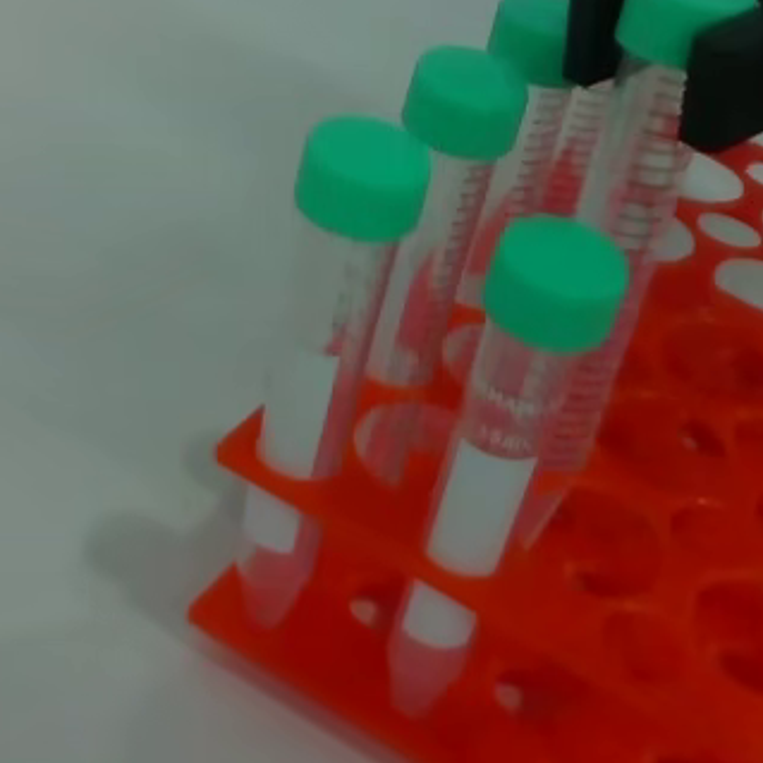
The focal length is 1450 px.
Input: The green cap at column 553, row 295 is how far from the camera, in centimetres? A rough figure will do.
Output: The camera is 21 centimetres from the green cap at column 553, row 295.
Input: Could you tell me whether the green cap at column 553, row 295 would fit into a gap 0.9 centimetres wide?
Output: No
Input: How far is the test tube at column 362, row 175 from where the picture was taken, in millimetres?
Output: I'd estimate 221 millimetres.
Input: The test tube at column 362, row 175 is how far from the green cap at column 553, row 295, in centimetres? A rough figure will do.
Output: Looks like 4 centimetres.
